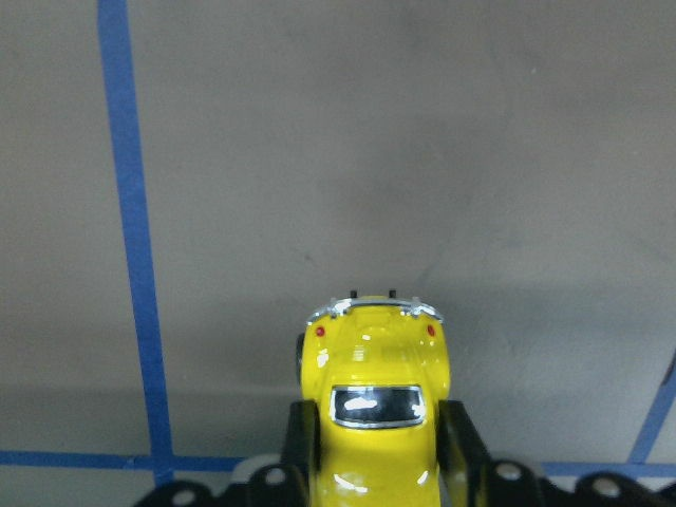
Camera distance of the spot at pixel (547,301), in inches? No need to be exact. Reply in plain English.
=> The range from the camera to the spot at pixel (547,301) is 8 in.
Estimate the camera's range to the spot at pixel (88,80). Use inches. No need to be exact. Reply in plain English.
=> The range from the camera to the spot at pixel (88,80) is 7 in.
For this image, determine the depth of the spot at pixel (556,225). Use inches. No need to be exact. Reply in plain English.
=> The spot at pixel (556,225) is at a depth of 8 in.
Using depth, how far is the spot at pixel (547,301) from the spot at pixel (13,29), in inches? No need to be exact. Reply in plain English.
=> The distance separating the spot at pixel (547,301) and the spot at pixel (13,29) is roughly 9 in.
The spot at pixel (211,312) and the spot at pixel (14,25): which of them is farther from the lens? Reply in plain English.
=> Seen from the camera, of the spot at pixel (211,312) and the spot at pixel (14,25) the further one is the spot at pixel (211,312).
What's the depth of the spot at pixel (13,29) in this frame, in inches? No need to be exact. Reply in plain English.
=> The spot at pixel (13,29) sits 6 in from the camera.
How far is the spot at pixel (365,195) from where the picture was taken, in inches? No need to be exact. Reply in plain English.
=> The z-distance from the camera to the spot at pixel (365,195) is 7 in.
